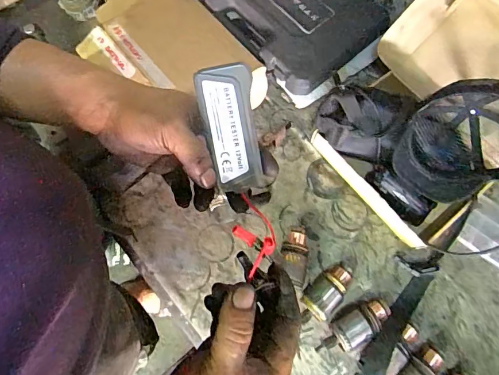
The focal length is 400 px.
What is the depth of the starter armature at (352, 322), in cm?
66.8
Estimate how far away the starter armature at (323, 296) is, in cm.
69.2
